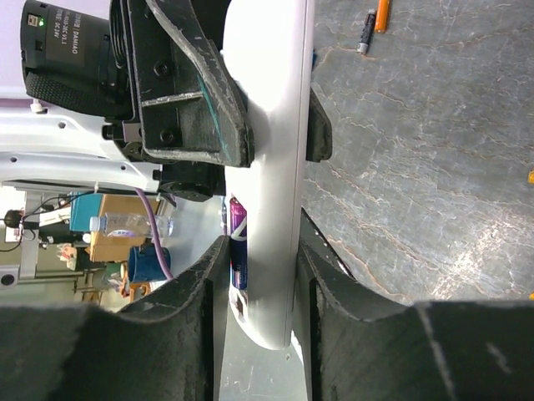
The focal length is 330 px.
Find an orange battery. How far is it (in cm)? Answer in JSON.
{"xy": [382, 12], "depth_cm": 31.8}
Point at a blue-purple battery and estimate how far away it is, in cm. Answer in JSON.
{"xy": [238, 213], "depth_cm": 13.2}
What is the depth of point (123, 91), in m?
0.228
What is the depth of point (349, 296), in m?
0.082
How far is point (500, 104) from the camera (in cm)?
23.2
